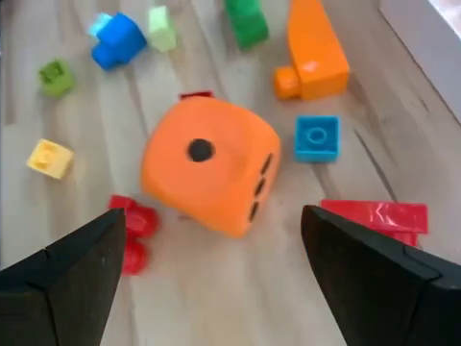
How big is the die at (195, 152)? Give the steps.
Physical size: about 9.1 cm
Opposite edges: (153, 131), (268, 188)
Apparent size = sqrt((268 - 153)^2 + (188 - 131)^2) = 128 px
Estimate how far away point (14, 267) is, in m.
0.065
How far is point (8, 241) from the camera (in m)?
0.322
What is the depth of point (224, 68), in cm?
31.7
